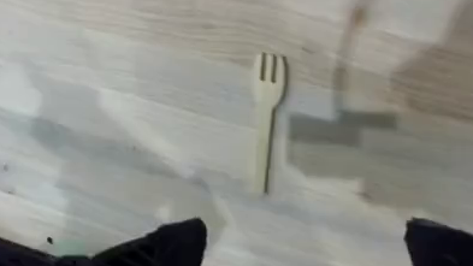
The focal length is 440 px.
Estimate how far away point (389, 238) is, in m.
0.36
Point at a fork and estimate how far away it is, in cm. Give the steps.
Position in the image: (268, 72)
Edge pixels: (269, 54), (269, 171)
Apparent size = 171 − 54 = 117 px
Physical size ≈ 9.1 cm
Depth = focal length × physical size ÷ apparent size = 440 × 9.1 ÷ 117 = 34.2 cm
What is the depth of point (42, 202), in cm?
43.8
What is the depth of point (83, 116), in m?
0.39
